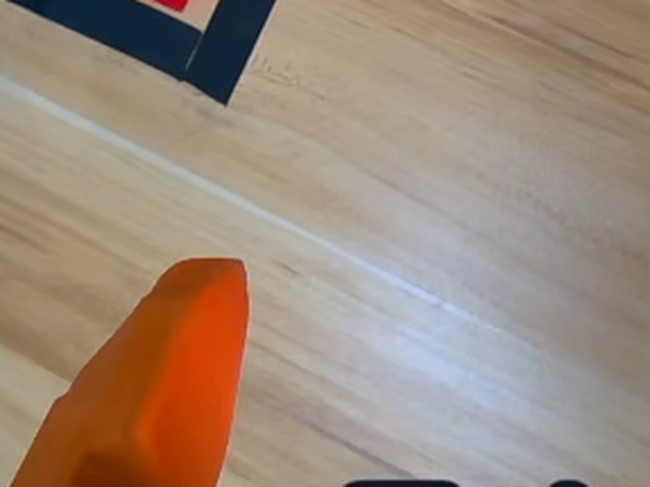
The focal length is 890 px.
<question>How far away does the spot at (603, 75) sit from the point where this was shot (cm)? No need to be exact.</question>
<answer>29 centimeters.</answer>
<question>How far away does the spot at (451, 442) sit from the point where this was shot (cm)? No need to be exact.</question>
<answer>31 centimeters.</answer>
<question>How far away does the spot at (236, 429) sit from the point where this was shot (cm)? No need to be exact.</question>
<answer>33 centimeters.</answer>
